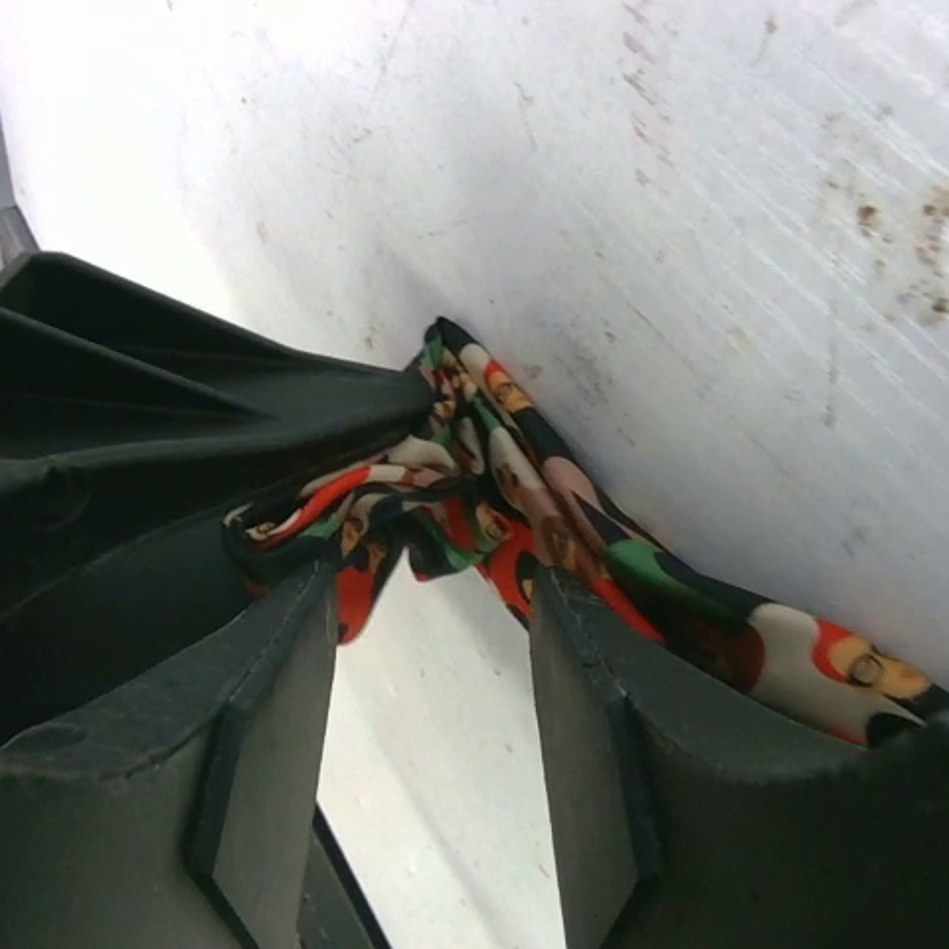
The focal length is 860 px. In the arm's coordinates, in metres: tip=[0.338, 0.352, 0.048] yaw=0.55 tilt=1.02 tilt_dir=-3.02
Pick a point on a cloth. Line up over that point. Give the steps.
Cloth: pixel (481, 499)
Where the gripper would land: (533, 537)
Offset right in the picture ≈ -0.017 m
Offset up in the picture ≈ -0.001 m
Picture right, in the arm's axes = (cos(yaw), sin(yaw)) = (cos(0.55), sin(0.55)) = (0.853, 0.523)
Picture up, in the arm's axes = (-sin(yaw), cos(yaw)) = (-0.523, 0.853)
Move = offset right * picture right + offset up * picture up = -0.017 * (0.853, 0.523) + (-0.001) * (-0.523, 0.853) = (-0.014, -0.010) m
Target = tip + move = (0.338, 0.352) + (-0.014, -0.010) = (0.324, 0.342) m
Distance to move = sqrt((-0.014)^2 + (-0.010)^2) = 0.017 m
Lined up before the move (within 0.02 m)? 0.017 < 0.02, so yes
